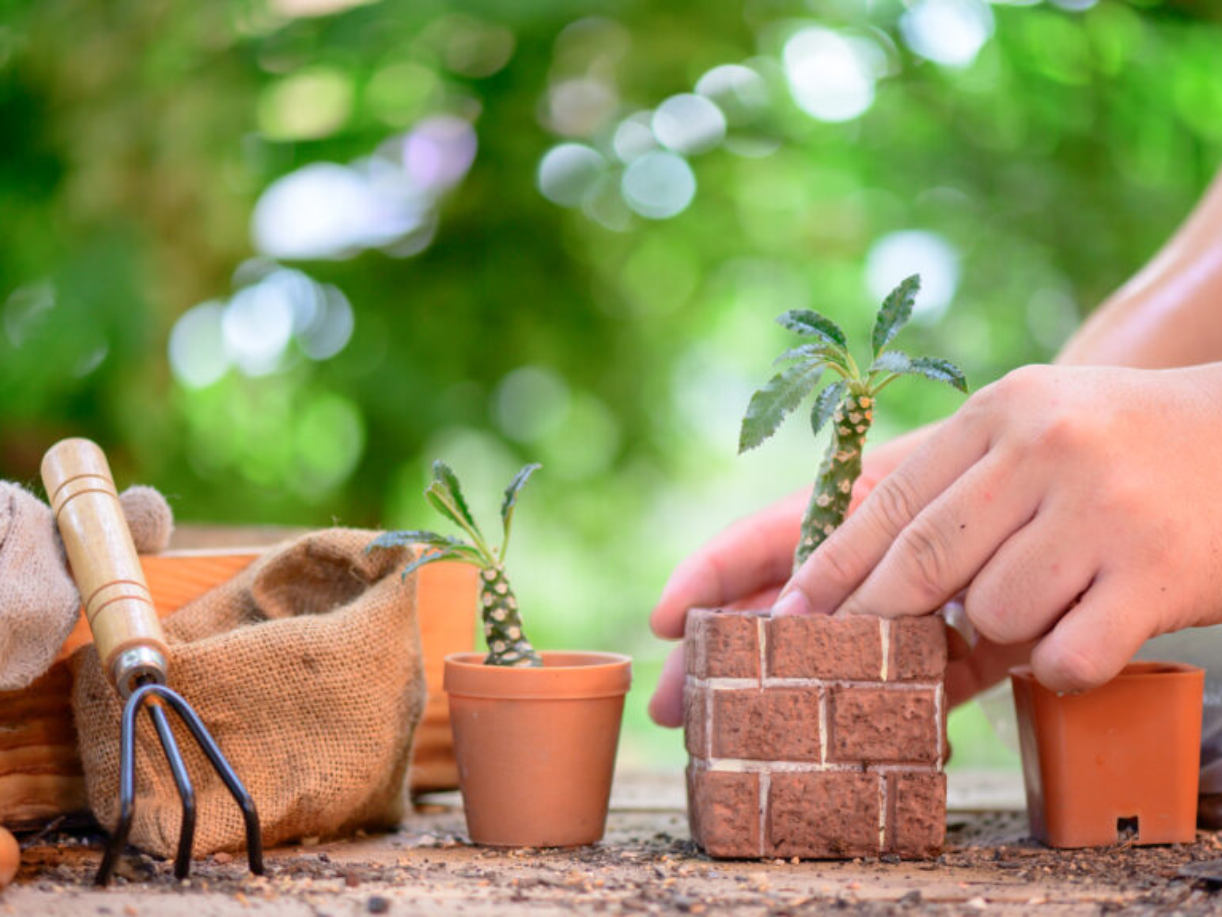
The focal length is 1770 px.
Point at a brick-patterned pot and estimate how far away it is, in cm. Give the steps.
Location: (813, 734)
Endpoints: (683, 706), (941, 764)
Size in the image = √((941 − 683)² + (764 − 706)²) = 264 px
Real size ≈ 8.3 cm
Distance = focal length × real size ÷ size in the image = 1770 × 8.3 ÷ 264 = 55.6 cm
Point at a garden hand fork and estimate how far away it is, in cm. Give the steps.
Location: (131, 642)
Endpoints: (66, 440), (190, 870)
Size in the image = √((190 − 66)² + (870 − 440)²) = 448 px
Real size ≈ 13.8 cm
Distance = focal length × real size ÷ size in the image = 1770 × 13.8 ÷ 448 = 54.5 cm
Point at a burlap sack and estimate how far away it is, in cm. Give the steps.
Location: (277, 699)
Endpoints: (108, 827), (414, 597)
Size in the image = √((414 − 108)² + (827 − 597)²) = 383 px
Real size ≈ 12.7 cm
Distance = focal length × real size ÷ size in the image = 1770 × 12.7 ÷ 383 = 58.7 cm
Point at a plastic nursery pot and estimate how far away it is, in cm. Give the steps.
Location: (537, 745)
Endpoints: (522, 846), (549, 653)
Size in the image = √((549 − 522)² + (846 − 653)²) = 195 px
Real size ≈ 6.5 cm
Distance = focal length × real size ÷ size in the image = 1770 × 6.5 ÷ 195 = 59.0 cm
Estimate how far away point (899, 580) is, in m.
0.554
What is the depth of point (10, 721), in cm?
58.7
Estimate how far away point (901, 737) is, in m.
0.557
